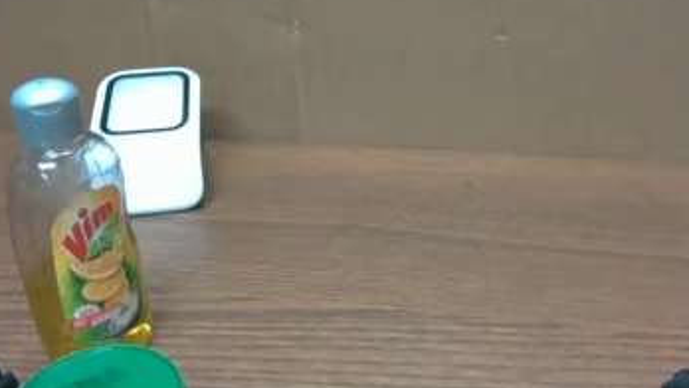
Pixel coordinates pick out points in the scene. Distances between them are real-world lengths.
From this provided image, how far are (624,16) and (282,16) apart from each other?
0.31 m

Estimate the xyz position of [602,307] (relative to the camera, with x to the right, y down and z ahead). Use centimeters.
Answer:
(16.4, 7.2, 40.7)

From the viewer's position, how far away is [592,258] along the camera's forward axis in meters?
0.46

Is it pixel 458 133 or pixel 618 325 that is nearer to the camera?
pixel 618 325

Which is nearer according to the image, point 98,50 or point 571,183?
point 571,183

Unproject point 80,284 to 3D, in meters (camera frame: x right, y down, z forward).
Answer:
(-0.137, 0.047, 0.337)

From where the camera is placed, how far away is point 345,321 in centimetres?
40.4

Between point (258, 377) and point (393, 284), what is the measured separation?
11.7 centimetres

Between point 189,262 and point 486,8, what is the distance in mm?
334

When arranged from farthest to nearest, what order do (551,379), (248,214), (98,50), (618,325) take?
(98,50)
(248,214)
(618,325)
(551,379)

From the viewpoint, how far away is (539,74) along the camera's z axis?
1.903 feet

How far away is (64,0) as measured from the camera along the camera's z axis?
645 mm

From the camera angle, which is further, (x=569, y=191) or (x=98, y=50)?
(x=98, y=50)

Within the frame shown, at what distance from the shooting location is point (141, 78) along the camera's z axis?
57.1cm

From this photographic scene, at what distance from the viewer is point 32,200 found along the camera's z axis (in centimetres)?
32.4

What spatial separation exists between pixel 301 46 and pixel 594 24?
0.878ft

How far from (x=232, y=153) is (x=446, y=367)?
35.2cm

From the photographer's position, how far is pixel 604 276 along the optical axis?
43.7 centimetres

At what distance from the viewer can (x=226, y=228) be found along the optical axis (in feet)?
1.67

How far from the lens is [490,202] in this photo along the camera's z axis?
0.53 metres

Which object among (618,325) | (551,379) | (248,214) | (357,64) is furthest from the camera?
(357,64)

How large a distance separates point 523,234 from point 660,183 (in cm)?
16.2

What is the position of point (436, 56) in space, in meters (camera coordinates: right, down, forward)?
(0.086, -0.128, 0.592)
